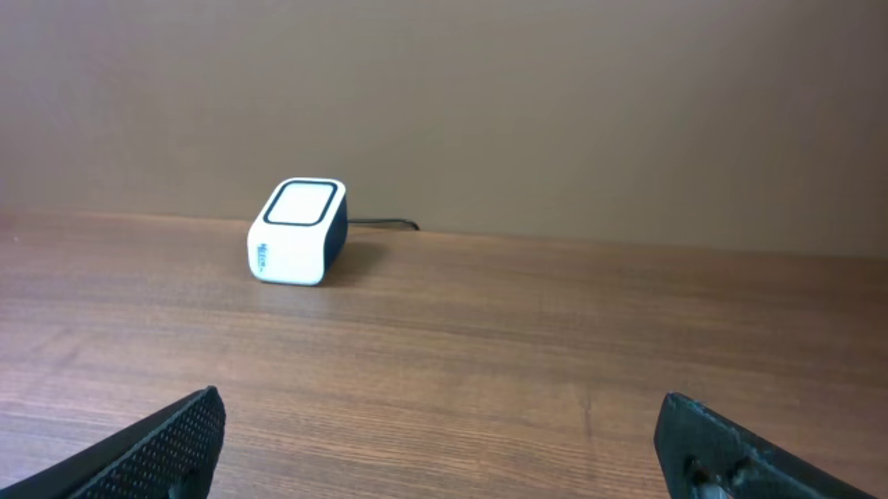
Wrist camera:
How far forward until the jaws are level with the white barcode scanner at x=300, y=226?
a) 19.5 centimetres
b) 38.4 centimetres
b
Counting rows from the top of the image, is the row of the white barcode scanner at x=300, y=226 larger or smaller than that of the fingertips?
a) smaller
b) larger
a
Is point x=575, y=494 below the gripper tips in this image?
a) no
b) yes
b
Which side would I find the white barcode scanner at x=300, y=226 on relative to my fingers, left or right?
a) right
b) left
b
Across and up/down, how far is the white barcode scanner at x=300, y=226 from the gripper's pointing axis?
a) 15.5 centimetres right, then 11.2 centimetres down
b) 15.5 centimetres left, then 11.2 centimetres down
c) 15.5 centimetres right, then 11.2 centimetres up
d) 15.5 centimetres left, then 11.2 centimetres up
b
